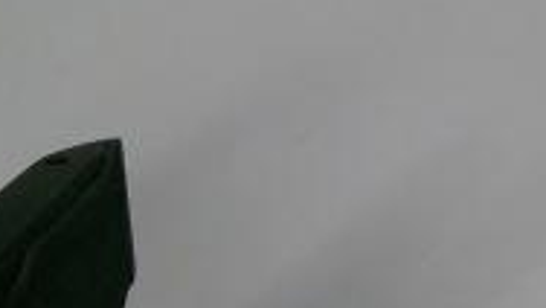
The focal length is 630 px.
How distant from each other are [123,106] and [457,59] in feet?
0.394

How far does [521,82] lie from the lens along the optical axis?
0.229 metres

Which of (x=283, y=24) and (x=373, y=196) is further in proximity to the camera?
(x=283, y=24)

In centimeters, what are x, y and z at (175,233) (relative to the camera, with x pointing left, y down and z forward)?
(2.8, 2.3, 18.8)

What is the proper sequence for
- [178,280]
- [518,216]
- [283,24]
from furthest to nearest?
[283,24] > [518,216] > [178,280]

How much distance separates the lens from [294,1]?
9.26 inches

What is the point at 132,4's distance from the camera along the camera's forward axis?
0.741ft

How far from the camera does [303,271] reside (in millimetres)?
186

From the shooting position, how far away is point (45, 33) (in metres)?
0.216

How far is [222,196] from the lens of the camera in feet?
0.639

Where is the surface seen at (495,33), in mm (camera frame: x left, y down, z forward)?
(-87, -47, 240)

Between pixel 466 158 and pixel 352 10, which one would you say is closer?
pixel 466 158

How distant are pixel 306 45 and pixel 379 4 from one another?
0.036m

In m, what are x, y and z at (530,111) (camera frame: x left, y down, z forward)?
(-0.094, -0.016, 0.223)

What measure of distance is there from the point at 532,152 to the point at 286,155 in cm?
8.8

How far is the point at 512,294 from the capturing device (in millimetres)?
189

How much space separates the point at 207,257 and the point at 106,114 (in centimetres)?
5.7

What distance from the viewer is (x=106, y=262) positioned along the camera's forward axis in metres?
0.091

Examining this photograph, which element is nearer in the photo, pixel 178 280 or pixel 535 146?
pixel 178 280

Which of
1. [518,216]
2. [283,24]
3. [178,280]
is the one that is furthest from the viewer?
[283,24]

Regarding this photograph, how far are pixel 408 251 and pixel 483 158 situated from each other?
0.046 meters

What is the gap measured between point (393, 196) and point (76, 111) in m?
0.103

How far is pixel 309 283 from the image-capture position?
185 millimetres
